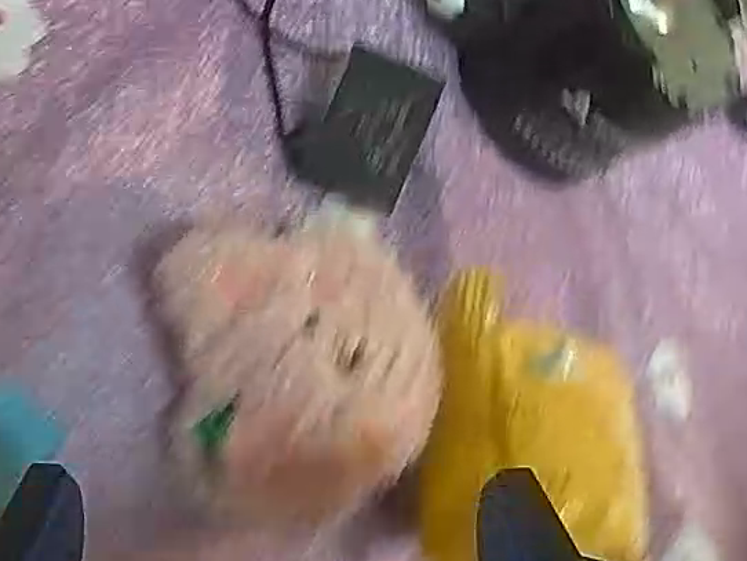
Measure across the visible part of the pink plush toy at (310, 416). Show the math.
Actual size ≈ 5.4 cm
Endpoints: (280, 225), (327, 525)
Apparent size = √((327 − 280)² + (525 − 225)²) = 304 px
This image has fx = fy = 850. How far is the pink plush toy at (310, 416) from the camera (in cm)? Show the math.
Depth = focal length × actual size ÷ apparent size = 850 × 5.4 ÷ 304 = 15.1 cm
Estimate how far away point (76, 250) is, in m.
0.156
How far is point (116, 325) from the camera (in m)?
0.156
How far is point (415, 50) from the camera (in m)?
0.208
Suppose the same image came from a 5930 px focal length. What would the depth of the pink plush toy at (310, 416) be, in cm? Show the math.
Depth = focal length × actual size ÷ apparent size = 5930 × 5.4 ÷ 304 = 105.3 cm
